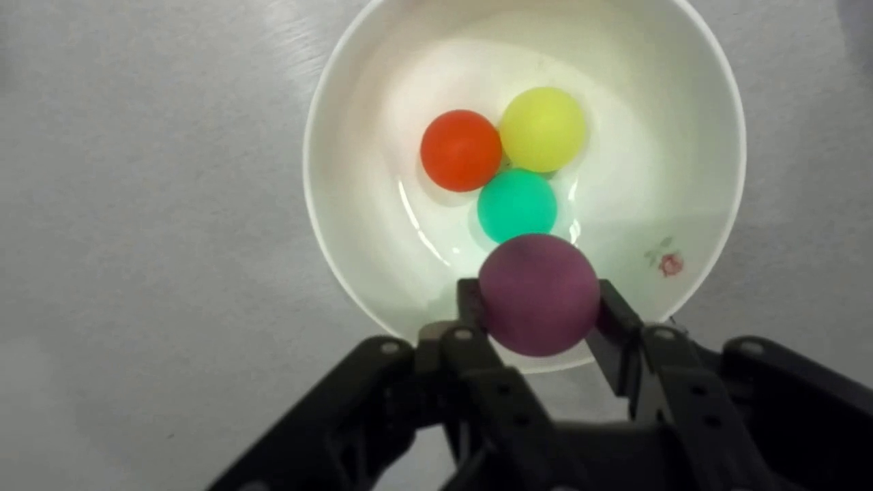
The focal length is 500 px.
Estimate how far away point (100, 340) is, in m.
0.336
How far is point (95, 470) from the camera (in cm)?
37.4
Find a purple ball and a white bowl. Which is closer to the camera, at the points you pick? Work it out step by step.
Purple ball: at (539, 295), depth ~ 15.0 cm
White bowl: at (648, 136), depth ~ 24.0 cm
Depths: 15.0 < 24.0
Answer: purple ball
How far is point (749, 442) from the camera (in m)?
0.082
